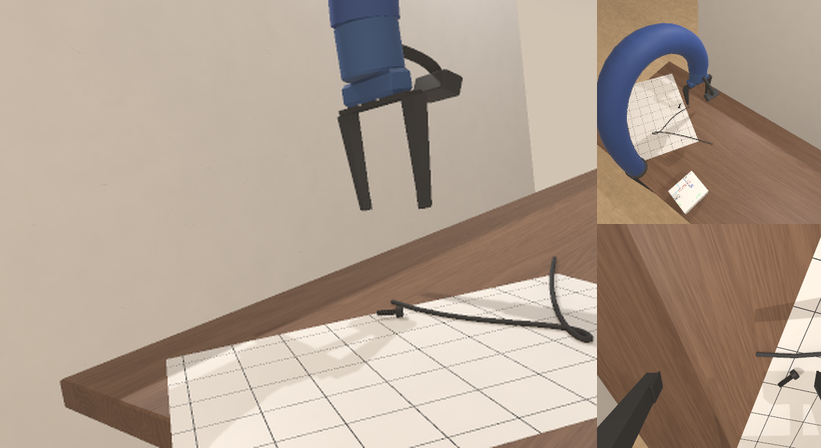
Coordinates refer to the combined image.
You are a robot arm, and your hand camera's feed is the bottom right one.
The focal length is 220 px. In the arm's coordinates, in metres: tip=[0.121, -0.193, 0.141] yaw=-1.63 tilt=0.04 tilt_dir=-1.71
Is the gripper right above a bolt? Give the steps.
Bolt: pixel (789, 378)
Going straight down, the gripper lands at: (733, 322)
Gap right in the picture ≈ 0.062 m
Gap up in the picture ≈ -0.066 m
Picture right, in the arm's axes = (cos(yaw), sin(yaw)) = (cos(-1.63), sin(-1.63)) = (-0.059, -0.998)
Picture up, in the arm's axes = (-sin(yaw), cos(yaw)) = (0.998, -0.059)
Move = gap right · picture right + gap up · picture up = 0.062 · (-0.059, -0.998) + (-0.066) · (0.998, -0.059) = (-0.070, -0.058) m
New position = tip + move = (0.121, -0.193) + (-0.070, -0.058) = (0.051, -0.251) m
Length of the move = √((-0.070)² + (-0.058)²) = 0.091 m
Lined up (within 0.02 m)? 0.091 ≥ 0.02, so no
